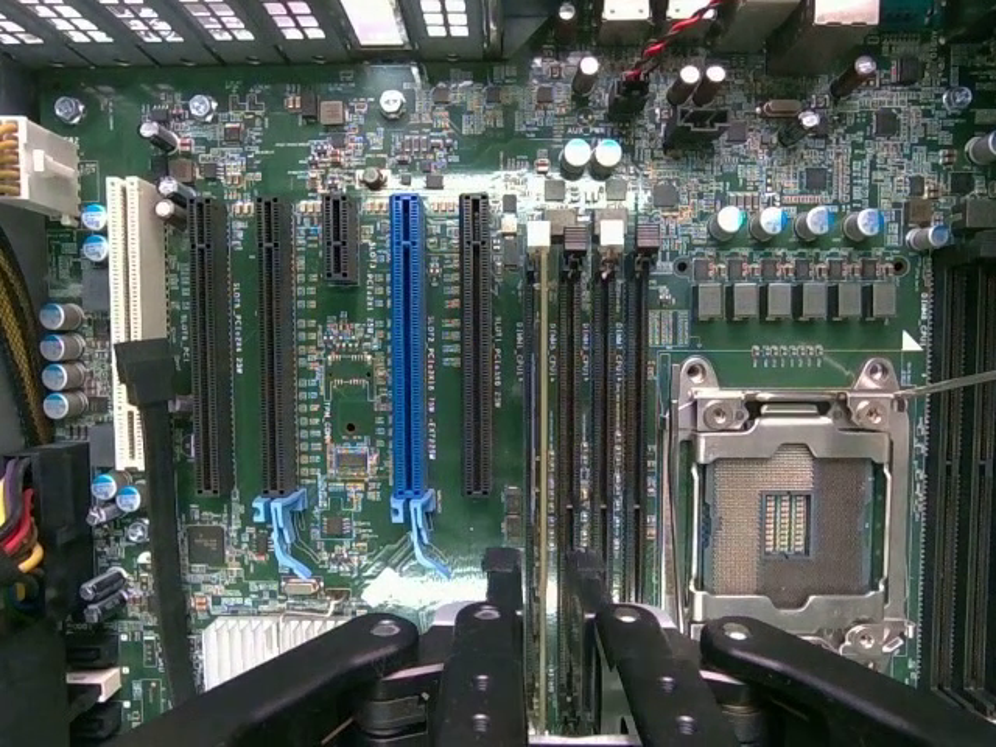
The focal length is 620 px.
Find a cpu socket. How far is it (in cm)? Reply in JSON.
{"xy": [797, 501], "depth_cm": 18.8}
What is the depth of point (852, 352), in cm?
18.8
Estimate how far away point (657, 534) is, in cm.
19.0
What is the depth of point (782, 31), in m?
0.170
